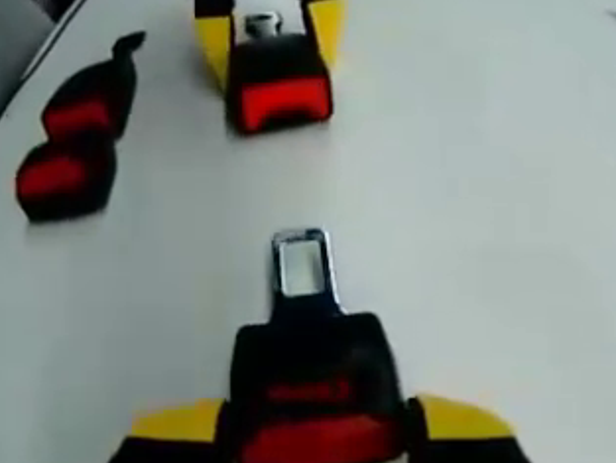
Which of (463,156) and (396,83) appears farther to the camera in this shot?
(396,83)

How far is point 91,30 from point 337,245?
0.368m

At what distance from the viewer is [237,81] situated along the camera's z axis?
0.638 ft

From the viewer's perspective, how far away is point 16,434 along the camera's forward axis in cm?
12.2

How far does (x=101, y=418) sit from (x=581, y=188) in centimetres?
23.3

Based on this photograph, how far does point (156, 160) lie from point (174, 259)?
0.221 ft

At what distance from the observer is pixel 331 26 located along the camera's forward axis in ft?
0.702

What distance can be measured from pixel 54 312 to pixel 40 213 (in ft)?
0.183

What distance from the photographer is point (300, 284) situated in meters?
0.153

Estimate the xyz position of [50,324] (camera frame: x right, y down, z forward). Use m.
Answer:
(-0.112, 0.041, 0.153)

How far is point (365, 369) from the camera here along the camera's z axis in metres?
0.114

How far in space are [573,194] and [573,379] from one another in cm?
9.2

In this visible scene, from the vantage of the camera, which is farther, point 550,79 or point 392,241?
point 550,79

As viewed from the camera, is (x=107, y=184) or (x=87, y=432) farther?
(x=107, y=184)

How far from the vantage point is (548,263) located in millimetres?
150

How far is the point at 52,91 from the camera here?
0.280m

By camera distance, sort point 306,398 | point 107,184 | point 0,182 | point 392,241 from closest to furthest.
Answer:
1. point 306,398
2. point 392,241
3. point 107,184
4. point 0,182

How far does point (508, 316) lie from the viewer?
0.458ft

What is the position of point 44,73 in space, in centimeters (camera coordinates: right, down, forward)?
(-24.3, -14.3, 30.5)

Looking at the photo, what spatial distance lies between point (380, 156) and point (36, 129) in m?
0.242

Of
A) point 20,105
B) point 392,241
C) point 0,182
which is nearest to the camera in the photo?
point 392,241

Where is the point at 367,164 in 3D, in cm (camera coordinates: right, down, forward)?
(2.8, -3.1, 19.2)

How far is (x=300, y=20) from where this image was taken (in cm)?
29.4
